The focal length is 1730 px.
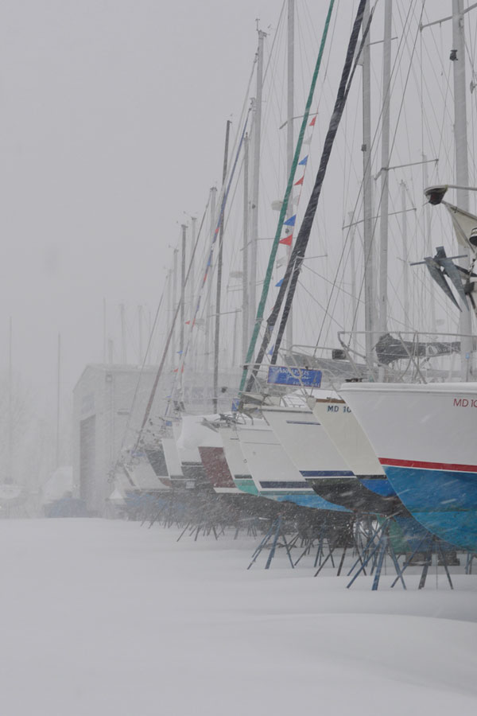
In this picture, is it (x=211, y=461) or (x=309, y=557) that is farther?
(x=211, y=461)

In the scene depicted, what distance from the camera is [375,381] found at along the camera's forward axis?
18.1 meters

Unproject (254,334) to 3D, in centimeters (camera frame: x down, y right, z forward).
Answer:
(-37, 25, 2741)

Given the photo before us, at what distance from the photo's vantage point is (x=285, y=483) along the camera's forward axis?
23.6 m

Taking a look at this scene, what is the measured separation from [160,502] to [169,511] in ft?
19.7

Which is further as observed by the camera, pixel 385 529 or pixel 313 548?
pixel 313 548

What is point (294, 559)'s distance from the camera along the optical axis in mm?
24328

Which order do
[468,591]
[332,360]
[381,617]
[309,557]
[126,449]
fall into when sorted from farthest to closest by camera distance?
[126,449] → [309,557] → [332,360] → [468,591] → [381,617]

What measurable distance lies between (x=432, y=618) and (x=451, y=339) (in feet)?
56.8

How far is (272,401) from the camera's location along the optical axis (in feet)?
73.0

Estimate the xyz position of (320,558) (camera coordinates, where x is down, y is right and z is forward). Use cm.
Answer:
(254, 104, 2191)

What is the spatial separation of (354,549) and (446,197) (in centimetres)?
1405

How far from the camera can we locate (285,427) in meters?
20.8

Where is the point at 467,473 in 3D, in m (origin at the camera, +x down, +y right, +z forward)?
(0.93, 1.83, 13.81)

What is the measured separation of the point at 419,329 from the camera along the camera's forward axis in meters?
38.0

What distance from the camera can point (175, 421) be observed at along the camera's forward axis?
120 feet

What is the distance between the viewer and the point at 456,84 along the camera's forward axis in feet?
71.1

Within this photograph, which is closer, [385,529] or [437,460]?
[437,460]

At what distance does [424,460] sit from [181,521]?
34.4 meters

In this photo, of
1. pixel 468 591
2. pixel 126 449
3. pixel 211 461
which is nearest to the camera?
pixel 468 591

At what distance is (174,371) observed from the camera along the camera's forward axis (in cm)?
5425

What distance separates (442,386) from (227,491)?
16.4 metres

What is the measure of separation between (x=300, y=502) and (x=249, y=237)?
57.8 ft
